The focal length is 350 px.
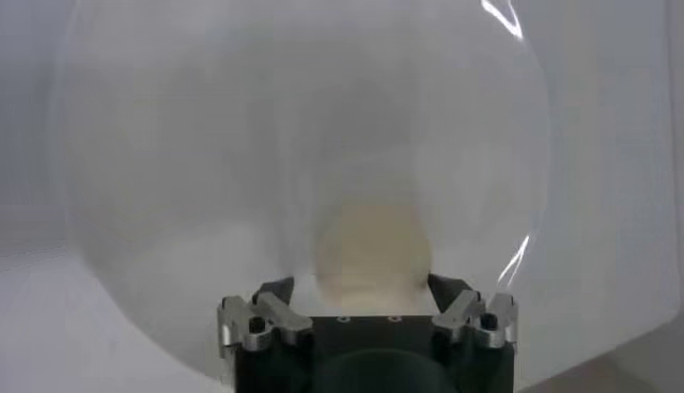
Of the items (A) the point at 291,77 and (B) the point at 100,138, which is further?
(A) the point at 291,77

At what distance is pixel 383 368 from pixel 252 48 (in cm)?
18.8

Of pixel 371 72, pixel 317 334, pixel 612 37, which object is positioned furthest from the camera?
pixel 612 37

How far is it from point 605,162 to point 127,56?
0.381 metres

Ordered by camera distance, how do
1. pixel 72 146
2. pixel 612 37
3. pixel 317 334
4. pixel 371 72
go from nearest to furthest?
pixel 317 334 < pixel 72 146 < pixel 371 72 < pixel 612 37

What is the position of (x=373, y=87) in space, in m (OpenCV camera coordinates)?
(0.019, -0.078, 0.238)

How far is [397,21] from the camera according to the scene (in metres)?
0.239

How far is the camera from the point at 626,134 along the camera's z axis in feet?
1.069

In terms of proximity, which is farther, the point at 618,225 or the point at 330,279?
the point at 618,225

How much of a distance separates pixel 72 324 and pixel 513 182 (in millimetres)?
309

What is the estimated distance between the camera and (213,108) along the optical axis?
0.676 feet

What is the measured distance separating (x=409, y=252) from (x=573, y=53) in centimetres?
22.4

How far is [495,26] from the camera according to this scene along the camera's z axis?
0.864 ft

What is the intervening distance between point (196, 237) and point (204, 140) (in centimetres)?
5.7

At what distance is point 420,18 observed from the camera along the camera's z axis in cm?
24.5

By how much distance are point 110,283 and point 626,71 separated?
17.42 inches

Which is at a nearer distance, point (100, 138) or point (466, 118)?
point (100, 138)

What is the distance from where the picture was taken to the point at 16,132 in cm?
17.9

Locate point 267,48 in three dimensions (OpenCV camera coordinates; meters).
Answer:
(-0.047, -0.094, 0.213)

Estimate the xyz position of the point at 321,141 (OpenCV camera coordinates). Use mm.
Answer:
(-15, -40, 229)

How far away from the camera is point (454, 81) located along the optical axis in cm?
25.8

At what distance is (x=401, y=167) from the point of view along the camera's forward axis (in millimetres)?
249

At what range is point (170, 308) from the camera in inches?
8.07
